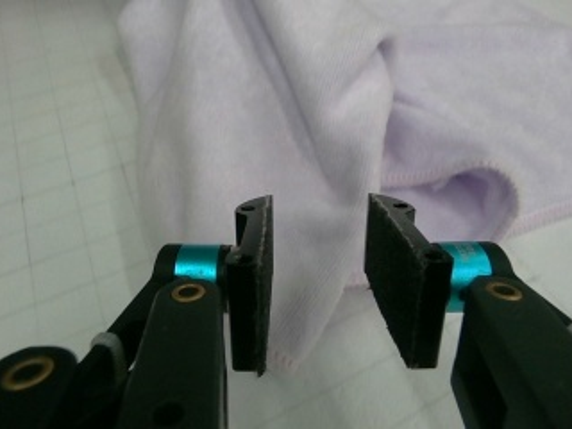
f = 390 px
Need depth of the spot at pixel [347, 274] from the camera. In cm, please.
around 13.3 centimetres
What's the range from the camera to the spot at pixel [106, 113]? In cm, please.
around 21.7 centimetres
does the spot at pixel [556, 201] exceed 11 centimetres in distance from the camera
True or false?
true
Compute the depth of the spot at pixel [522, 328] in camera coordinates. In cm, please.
around 6.0 centimetres
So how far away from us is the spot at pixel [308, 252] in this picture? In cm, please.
around 14.3 centimetres
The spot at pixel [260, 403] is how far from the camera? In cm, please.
around 13.3 centimetres
